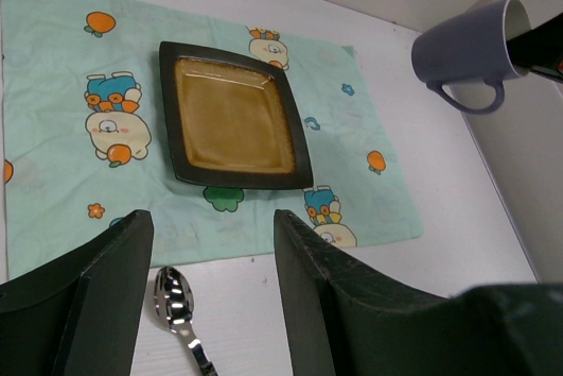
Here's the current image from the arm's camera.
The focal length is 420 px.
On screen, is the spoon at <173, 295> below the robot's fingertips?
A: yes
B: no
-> A
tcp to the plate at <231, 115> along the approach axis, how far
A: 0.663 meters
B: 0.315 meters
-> B
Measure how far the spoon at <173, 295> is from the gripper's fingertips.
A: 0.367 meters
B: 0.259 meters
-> B
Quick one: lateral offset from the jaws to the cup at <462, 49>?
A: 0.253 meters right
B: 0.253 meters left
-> A
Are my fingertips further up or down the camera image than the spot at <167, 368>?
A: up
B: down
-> A
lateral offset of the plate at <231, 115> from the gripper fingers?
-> 0.013 meters right.
